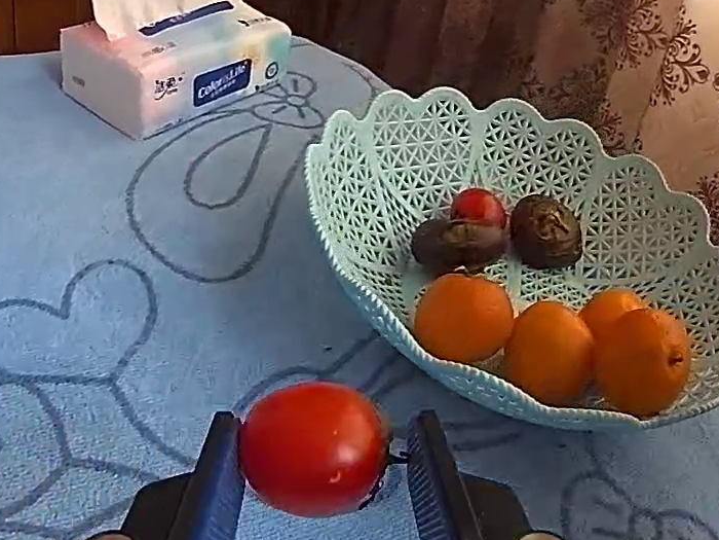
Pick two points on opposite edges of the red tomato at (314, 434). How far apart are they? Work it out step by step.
Real span ~ 2.6 cm
Endpoints: (314, 381), (314, 516)
Span in the image = 516 - 381 = 135 px
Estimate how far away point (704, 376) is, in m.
0.224
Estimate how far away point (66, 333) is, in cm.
22.8
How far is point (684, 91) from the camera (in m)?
0.559
